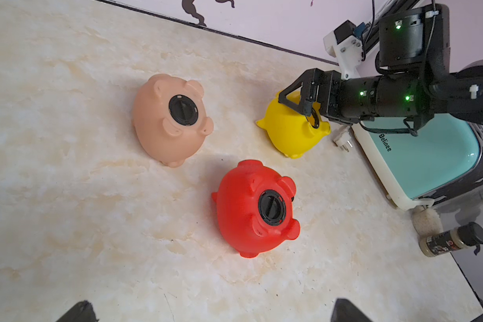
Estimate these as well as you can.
From the camera's view, which of left or right makes the statement 'the yellow piggy bank at (292, 133) lies to the ___ of the peach-pink piggy bank at (172, 121)' true?
Right
Measuring horizontal pixel position from the image's left edge, is the peach-pink piggy bank at (172, 121) nearer to that edge than the red piggy bank at (253, 197)?
Yes
In an image editor, if I drag the gripper horizontally until it overlaps the red piggy bank at (253, 197), which direction, left or right, do I drag?
Right
